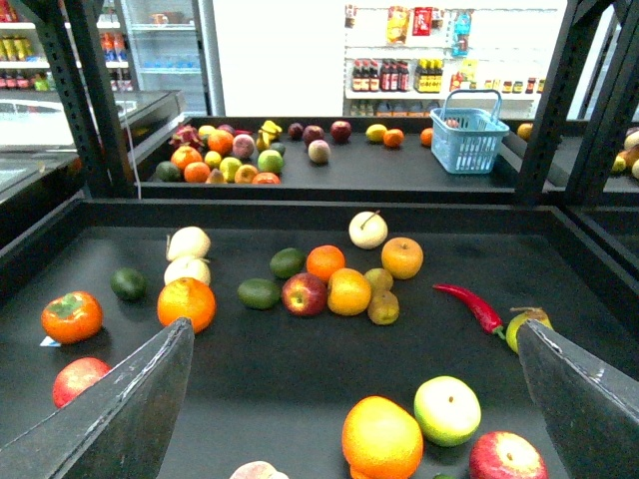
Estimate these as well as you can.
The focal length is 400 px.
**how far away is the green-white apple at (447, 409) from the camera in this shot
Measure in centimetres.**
approx. 49.1 cm

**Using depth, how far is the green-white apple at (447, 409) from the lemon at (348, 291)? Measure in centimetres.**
approx. 26.3 cm

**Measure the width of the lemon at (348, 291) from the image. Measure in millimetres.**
approx. 76 mm

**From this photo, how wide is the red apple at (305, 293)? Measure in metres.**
approx. 0.080 m

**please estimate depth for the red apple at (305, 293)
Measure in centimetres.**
approx. 69.4 cm

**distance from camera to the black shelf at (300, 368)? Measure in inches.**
approx. 24.5 in

